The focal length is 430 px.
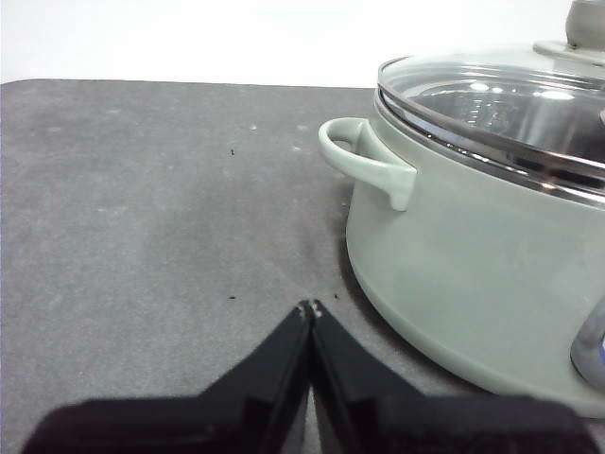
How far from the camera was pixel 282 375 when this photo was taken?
86 millimetres

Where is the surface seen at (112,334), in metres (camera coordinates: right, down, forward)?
(-0.122, 0.066, 0.268)

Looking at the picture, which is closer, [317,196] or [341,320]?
[341,320]

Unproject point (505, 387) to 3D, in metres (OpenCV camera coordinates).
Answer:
(0.102, 0.083, 0.224)

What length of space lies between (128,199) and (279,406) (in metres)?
0.363

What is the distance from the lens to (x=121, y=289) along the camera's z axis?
0.986 feet

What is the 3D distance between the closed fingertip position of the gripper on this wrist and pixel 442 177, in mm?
106

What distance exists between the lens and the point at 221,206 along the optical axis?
40.0cm

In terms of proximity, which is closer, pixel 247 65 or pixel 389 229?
pixel 389 229

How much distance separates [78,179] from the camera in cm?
42.4

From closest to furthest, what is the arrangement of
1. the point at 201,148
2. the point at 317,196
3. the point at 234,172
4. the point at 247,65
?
the point at 317,196
the point at 234,172
the point at 201,148
the point at 247,65

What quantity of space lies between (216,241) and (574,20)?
281mm

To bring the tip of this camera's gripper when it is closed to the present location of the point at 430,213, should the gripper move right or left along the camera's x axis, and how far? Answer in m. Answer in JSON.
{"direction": "right", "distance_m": 0.060}

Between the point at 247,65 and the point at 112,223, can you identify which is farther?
the point at 247,65

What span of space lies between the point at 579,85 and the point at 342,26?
0.469 metres

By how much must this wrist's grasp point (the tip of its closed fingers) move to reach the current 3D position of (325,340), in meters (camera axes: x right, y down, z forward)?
(0.004, 0.000, -0.030)

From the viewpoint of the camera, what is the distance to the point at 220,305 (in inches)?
11.58

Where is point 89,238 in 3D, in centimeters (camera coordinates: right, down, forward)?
(-17.6, 0.9, 34.6)

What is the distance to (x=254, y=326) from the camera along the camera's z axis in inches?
11.04

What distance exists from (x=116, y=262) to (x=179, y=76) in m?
0.488

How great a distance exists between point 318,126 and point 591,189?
446 mm

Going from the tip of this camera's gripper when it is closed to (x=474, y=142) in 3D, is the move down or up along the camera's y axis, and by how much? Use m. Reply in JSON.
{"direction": "up", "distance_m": 0.064}

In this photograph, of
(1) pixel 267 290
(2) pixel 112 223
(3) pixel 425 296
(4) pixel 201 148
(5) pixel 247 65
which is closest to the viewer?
(3) pixel 425 296

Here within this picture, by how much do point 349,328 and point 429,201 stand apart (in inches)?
4.46

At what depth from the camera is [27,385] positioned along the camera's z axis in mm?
235

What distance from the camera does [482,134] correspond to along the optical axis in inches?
7.36

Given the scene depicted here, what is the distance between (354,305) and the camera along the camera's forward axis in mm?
303
